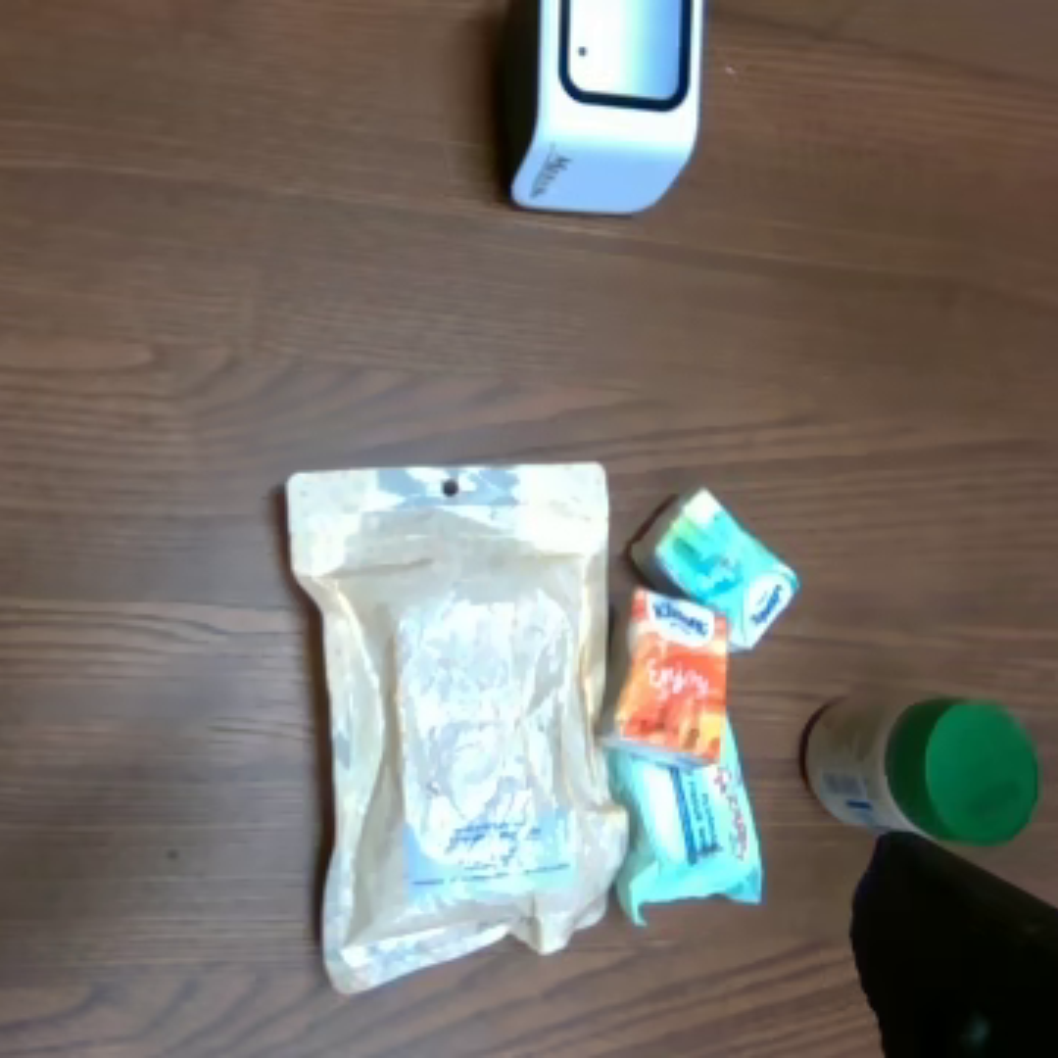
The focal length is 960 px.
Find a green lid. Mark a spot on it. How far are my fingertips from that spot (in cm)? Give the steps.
Where the fingertips would meet: at (391, 869), depth ≈ 9.5 cm
Green lid: at (962, 753), depth ≈ 43.3 cm
Ahead = object depth - fingertip depth = 43.3 - 9.5 = 33.8 cm
Right of the fingertips ≈ 25.8 cm
Down from the fingertips ≈ 6.8 cm
Straight-line distance = √(ahead² + right² + down²) = √(33.8² + 25.8² + 6.8²) = 43.1 cm
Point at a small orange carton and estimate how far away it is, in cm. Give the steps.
Position in the image: (668, 715)
Opposite edges: (661, 757), (688, 604)
Span in pixels = √((688 - 661)² + (757 - 604)²) = 155 px
True span ≈ 7.5 cm
Distance = focal length × true span / span in pixels = 960 × 7.5 / 155 = 46.5 cm
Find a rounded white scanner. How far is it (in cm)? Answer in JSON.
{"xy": [603, 63], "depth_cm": 46.7}
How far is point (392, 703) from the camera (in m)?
0.425
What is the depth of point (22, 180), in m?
0.452
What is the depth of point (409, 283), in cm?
49.6
